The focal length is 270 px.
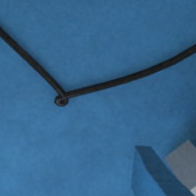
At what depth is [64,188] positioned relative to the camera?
0.951 ft

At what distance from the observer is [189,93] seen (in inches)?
10.46

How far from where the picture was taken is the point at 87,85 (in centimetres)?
24.6

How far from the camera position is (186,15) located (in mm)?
234
